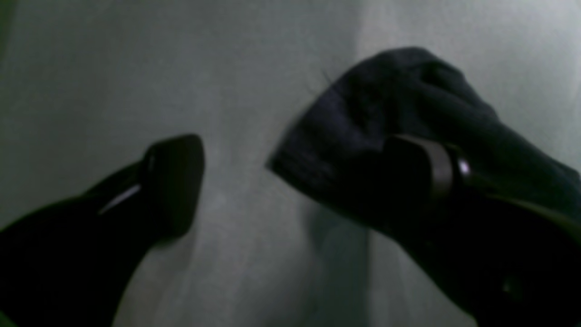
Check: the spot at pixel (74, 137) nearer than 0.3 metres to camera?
Yes

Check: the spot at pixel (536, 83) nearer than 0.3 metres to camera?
Yes

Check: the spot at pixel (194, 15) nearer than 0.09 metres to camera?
No

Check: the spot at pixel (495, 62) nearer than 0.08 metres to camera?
No

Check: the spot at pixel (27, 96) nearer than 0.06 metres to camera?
No

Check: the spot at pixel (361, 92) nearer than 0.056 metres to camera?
No

